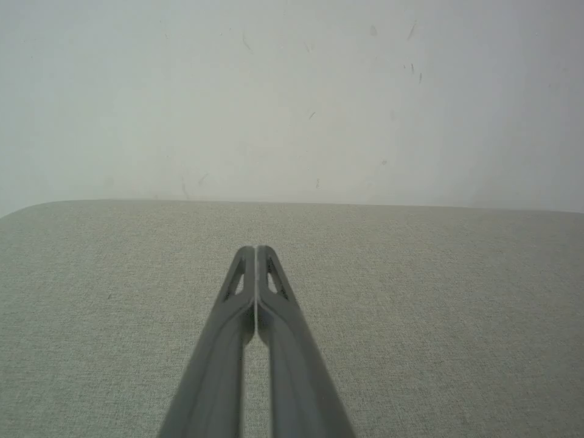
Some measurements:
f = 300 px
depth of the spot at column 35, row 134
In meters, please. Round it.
It's about 0.49m away.
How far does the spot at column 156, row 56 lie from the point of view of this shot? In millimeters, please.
Maybe 447mm.
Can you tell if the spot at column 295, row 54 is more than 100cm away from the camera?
no
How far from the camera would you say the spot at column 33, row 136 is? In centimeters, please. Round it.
Roughly 49cm from the viewpoint.
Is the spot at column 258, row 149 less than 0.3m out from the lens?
no
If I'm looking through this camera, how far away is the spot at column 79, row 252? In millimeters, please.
It's roughly 324mm from the lens.
